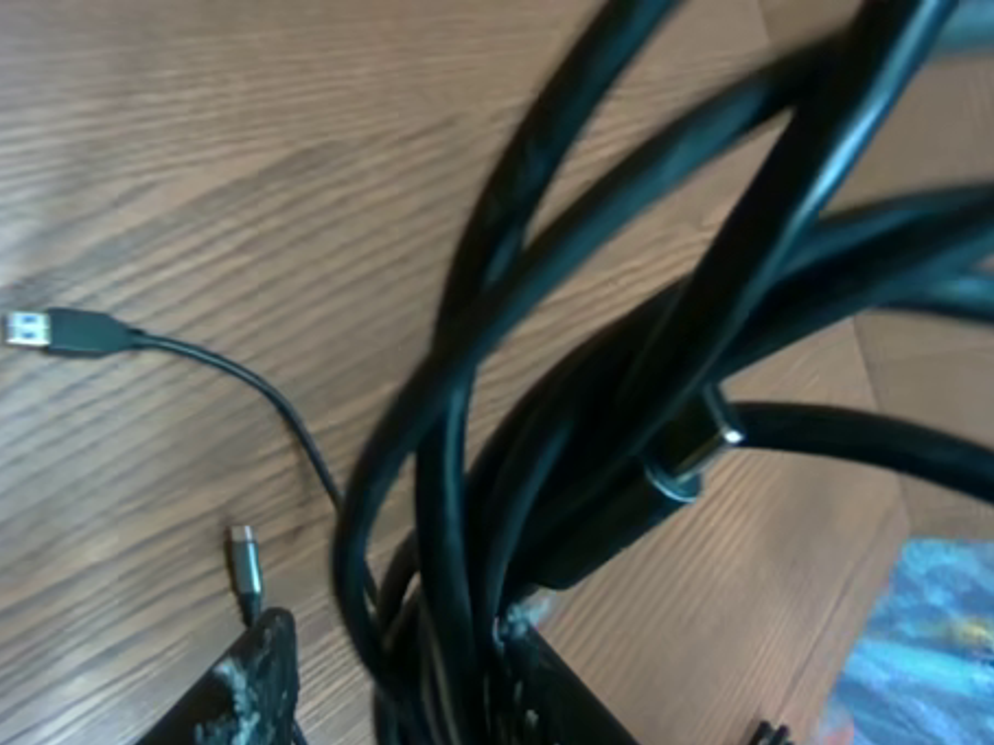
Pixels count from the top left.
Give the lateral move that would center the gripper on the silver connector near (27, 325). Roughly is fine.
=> It's 0.13m to the left.
